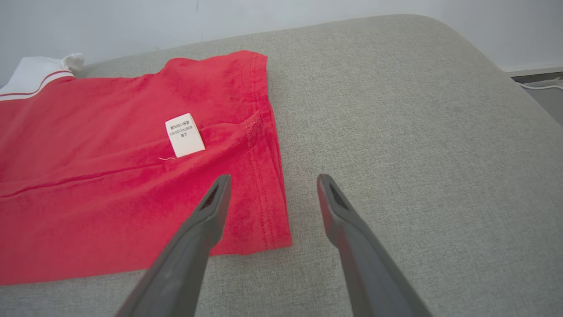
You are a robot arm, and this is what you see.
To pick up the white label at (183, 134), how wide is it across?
Approx. 25 mm
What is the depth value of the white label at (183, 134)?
Approx. 177 mm
